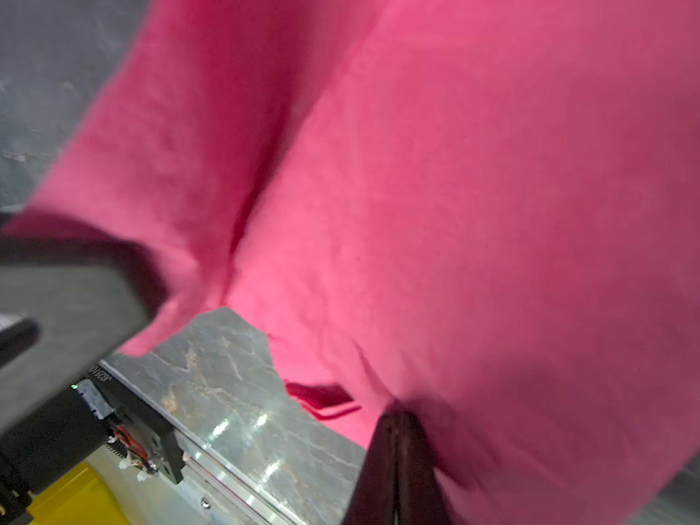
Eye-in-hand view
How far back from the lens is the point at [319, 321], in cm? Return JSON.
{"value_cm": 9.5}
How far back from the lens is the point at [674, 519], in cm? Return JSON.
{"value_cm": 6.6}
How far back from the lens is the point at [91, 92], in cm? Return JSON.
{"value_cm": 13.1}
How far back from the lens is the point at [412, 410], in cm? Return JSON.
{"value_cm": 8.6}
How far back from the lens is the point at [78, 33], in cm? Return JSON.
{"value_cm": 12.0}
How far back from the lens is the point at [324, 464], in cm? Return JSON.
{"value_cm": 15.2}
